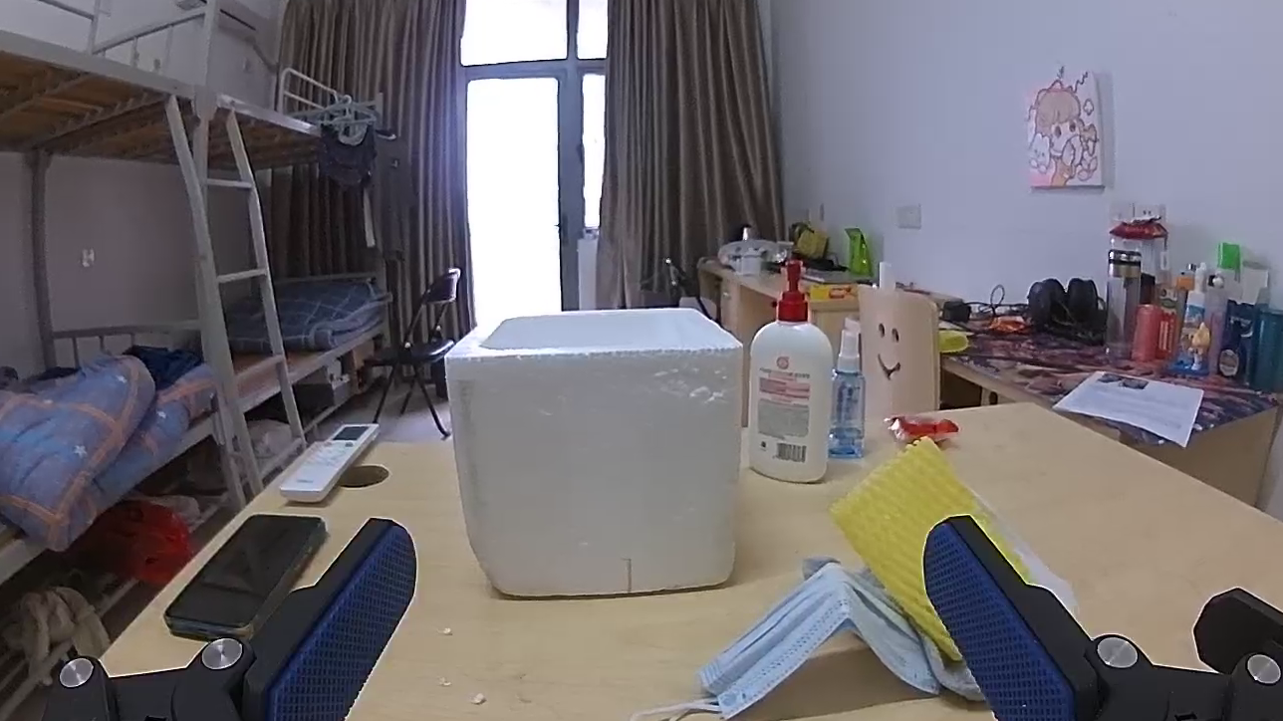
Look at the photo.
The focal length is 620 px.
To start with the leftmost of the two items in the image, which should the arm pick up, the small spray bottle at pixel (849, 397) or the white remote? the white remote
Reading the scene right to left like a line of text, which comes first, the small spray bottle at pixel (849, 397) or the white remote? the small spray bottle
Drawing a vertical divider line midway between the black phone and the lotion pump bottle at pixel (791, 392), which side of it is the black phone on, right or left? left
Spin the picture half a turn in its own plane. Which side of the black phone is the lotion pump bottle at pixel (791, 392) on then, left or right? left
